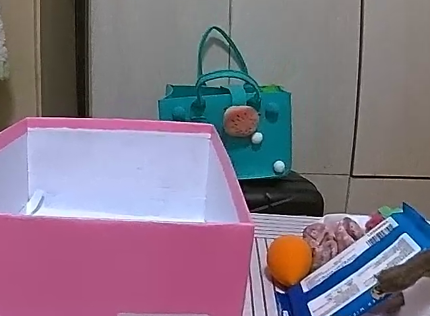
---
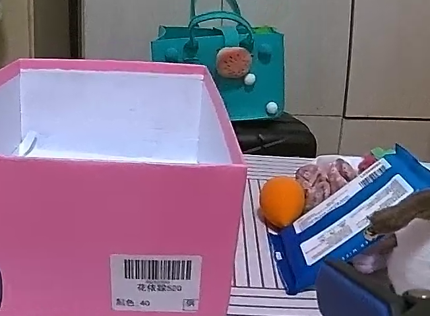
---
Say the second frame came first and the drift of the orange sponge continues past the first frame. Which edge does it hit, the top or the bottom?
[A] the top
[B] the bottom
B
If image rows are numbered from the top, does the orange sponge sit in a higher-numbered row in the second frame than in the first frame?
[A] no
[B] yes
A
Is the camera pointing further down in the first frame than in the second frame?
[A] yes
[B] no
B
